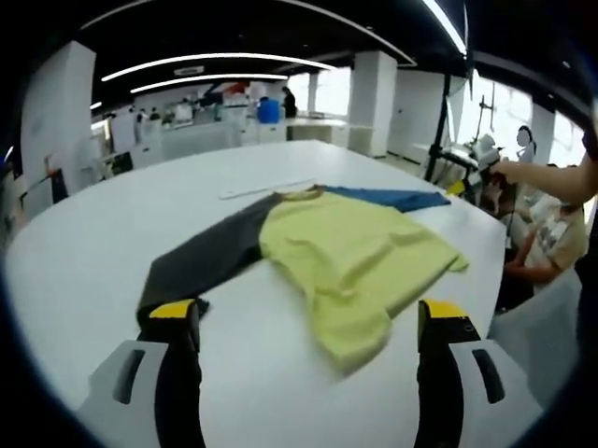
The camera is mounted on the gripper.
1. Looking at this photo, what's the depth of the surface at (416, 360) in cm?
Approx. 15.6 centimetres.
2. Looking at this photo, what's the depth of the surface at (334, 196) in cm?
Approx. 48.2 centimetres.
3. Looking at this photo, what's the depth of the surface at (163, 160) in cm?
Approx. 81.7 centimetres.
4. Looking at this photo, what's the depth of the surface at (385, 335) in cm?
Approx. 18.4 centimetres.
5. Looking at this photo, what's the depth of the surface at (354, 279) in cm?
Approx. 25.7 centimetres.
